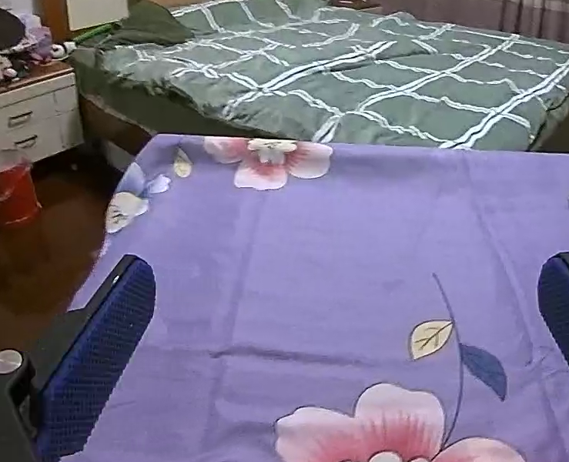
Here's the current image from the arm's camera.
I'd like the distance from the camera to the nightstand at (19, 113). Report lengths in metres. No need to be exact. Estimated at 1.72 metres.
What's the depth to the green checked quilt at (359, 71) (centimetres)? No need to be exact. Around 151 centimetres.
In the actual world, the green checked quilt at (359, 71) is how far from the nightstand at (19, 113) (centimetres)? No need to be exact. Just about 139 centimetres.
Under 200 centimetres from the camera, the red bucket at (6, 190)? Yes.
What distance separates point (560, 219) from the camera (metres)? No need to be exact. Depth: 0.48 metres.
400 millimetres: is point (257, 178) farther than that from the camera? Yes.
